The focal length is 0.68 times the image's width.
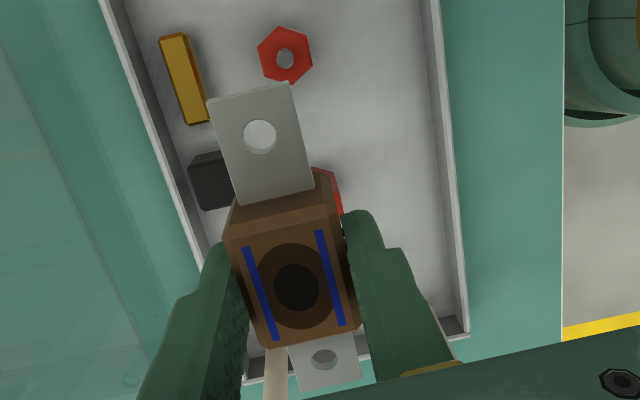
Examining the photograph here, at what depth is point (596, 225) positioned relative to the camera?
49.46 inches

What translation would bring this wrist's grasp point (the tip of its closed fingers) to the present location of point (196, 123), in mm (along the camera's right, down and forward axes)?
(-63, -62, 104)

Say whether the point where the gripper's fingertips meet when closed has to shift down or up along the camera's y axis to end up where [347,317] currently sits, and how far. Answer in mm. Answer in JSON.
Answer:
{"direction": "down", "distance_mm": 19}

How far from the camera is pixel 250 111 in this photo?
0.409ft

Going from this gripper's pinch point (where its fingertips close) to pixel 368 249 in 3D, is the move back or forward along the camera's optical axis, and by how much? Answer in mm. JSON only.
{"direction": "back", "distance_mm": 31}

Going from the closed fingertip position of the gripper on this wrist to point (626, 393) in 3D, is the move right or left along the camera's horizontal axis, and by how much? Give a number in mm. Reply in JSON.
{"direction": "right", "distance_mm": 45}

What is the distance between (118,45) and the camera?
227mm

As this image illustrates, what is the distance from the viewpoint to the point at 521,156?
29.7cm

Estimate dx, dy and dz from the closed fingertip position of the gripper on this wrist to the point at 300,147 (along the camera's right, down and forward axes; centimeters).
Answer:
(0.3, -3.3, -2.2)

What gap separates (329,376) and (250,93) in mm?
106

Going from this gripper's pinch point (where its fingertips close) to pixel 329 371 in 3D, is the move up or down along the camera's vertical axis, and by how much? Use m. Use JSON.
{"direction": "down", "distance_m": 0.046}

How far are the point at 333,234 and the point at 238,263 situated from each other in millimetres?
28

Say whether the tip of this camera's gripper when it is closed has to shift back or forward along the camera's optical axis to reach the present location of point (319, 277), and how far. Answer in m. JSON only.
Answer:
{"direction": "back", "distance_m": 0.022}

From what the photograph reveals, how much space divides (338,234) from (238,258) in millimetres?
29

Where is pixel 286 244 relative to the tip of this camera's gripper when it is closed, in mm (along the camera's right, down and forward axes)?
(-1, -5, -27)

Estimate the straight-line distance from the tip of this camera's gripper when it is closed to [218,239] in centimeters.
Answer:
16.0

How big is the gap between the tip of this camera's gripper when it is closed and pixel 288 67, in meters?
0.095

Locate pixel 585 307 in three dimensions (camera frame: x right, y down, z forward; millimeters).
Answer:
(821, 333, 1367)

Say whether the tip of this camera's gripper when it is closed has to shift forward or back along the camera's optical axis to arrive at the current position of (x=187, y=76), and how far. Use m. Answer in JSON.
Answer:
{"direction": "forward", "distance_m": 0.093}

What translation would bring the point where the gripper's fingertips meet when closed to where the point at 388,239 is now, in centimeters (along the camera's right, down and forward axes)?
(5.6, 1.0, 15.7)
